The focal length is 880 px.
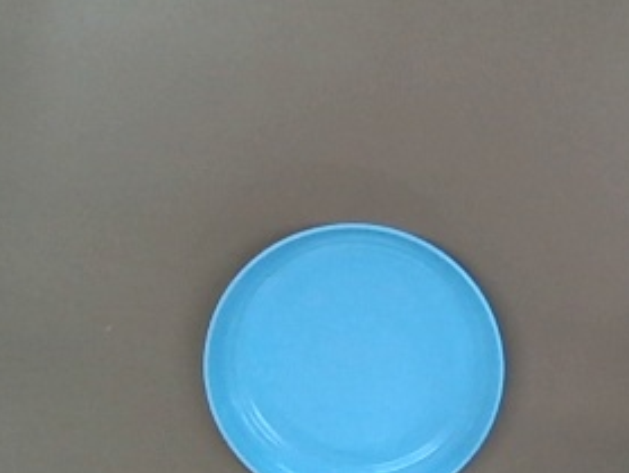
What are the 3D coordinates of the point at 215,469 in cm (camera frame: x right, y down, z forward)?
(-6.9, 16.6, 63.3)

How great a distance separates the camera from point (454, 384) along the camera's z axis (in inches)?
23.31

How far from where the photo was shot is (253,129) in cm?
59.0

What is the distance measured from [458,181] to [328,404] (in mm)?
179

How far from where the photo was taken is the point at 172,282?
615 millimetres

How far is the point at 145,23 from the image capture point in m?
0.590

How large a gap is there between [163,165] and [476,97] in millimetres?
213

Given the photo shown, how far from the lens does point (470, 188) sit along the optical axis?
57.5 cm

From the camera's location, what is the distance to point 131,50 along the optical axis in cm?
59.4

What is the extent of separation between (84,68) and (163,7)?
0.066 meters

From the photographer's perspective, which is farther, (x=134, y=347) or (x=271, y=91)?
(x=134, y=347)

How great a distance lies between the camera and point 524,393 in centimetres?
59.1

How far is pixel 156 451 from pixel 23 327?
0.125m

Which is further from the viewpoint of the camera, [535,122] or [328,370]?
[328,370]

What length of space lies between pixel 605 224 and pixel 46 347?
1.291ft

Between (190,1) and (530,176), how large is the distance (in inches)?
9.80

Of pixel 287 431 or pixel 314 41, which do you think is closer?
pixel 314 41

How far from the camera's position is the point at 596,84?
55.2 cm

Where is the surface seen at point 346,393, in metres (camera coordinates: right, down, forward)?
(0.023, 0.108, 0.605)

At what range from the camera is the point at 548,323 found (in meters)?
0.581

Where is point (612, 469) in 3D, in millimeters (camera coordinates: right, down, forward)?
(210, 166, 591)
